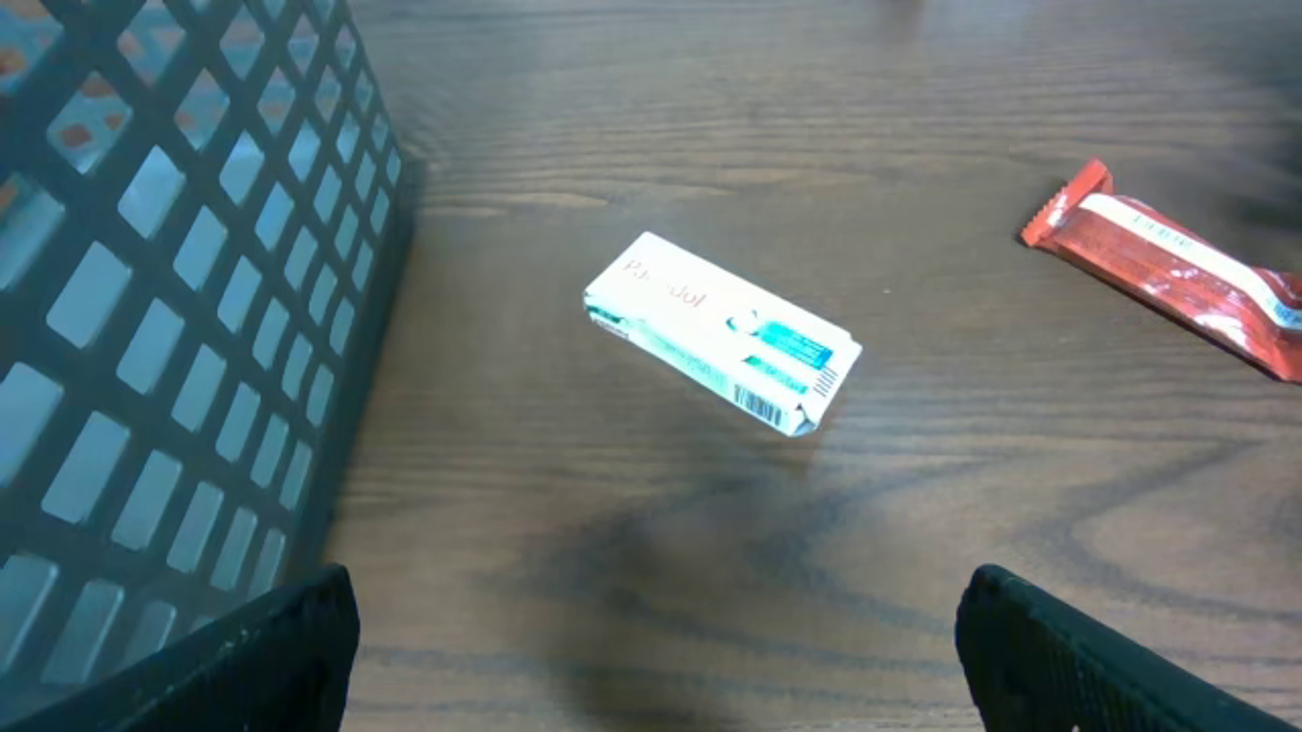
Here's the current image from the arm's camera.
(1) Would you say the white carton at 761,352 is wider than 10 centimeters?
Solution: Nope
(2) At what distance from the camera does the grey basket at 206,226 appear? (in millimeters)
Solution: 204 millimeters
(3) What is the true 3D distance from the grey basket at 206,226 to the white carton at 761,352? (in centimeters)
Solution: 21.5 centimeters
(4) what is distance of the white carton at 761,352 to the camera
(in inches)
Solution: 11.9 inches
